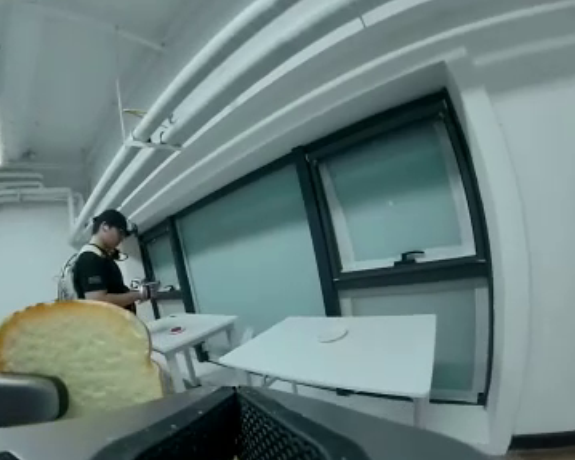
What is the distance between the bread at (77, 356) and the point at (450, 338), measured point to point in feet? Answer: Around 5.3 ft.
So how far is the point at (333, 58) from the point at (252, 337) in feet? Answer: Best guess: 6.9 ft.
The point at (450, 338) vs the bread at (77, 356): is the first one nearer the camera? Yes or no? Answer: no
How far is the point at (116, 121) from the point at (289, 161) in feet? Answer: Roughly 7.3 ft in a straight line.
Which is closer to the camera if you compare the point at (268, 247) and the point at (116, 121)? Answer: The point at (268, 247), it seems.
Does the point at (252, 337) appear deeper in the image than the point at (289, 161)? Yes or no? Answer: yes
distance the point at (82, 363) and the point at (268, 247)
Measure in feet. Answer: Somewhere around 5.9 ft.
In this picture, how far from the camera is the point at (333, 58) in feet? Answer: It's 3.7 ft away.
